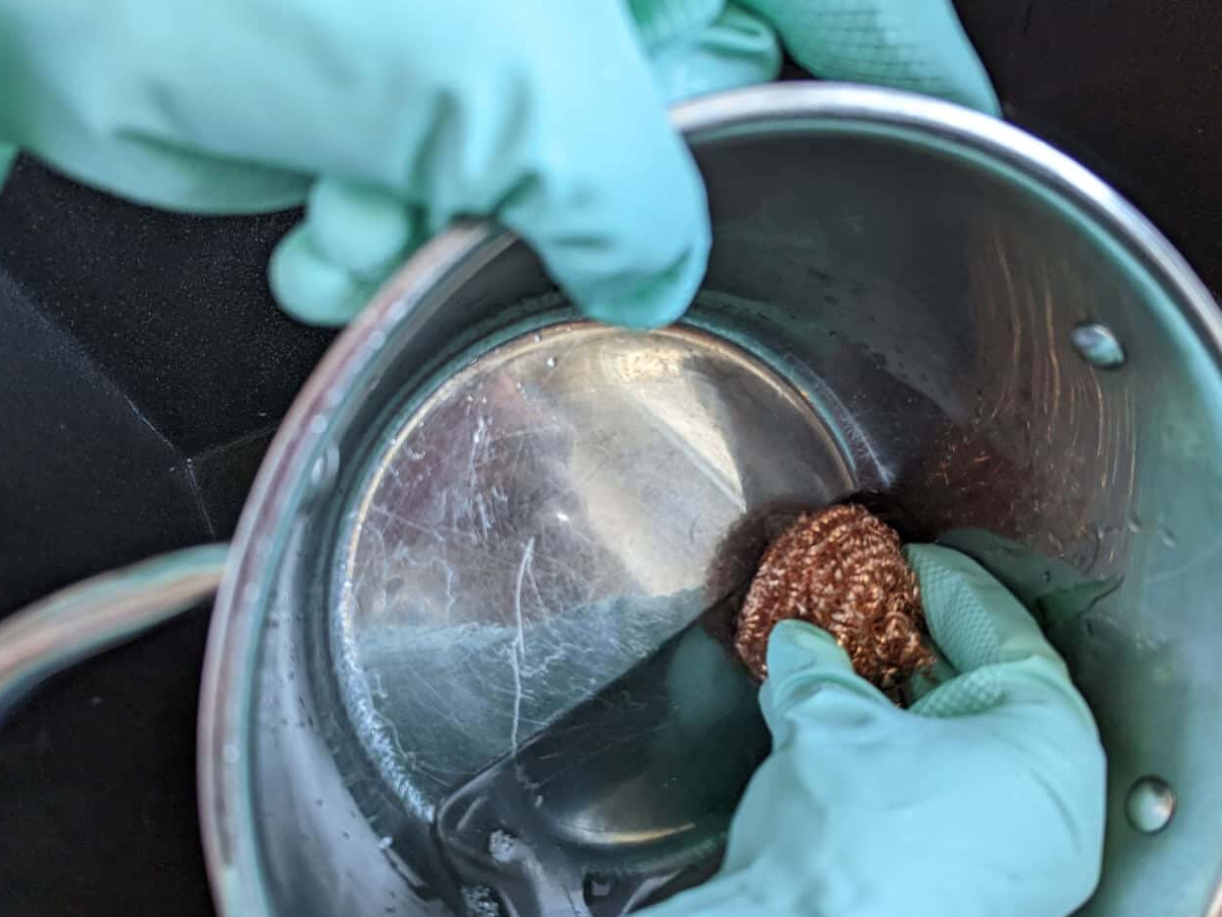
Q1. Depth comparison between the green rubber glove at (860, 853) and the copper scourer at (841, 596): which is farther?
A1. The copper scourer.

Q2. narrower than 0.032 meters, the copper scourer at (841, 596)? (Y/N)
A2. N.

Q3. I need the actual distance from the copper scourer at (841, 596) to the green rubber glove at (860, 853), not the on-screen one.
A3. About 13.3 centimeters.

